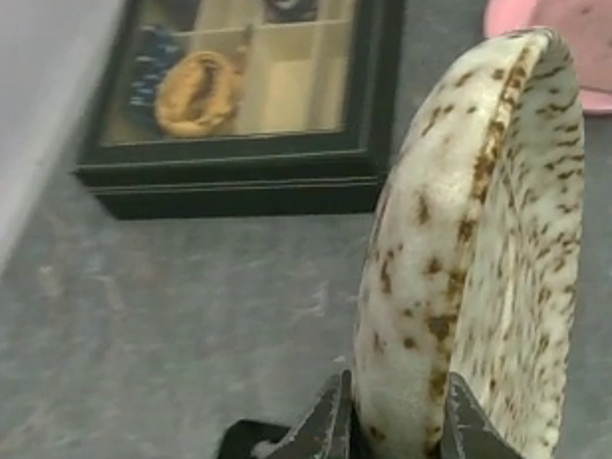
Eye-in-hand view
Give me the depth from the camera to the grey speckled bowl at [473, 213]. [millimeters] 103mm
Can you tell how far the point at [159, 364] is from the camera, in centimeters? 63.2cm
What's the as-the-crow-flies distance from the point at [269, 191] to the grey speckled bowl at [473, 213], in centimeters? 54.0cm
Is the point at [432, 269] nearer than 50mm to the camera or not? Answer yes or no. No
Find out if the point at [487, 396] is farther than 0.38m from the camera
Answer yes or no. No
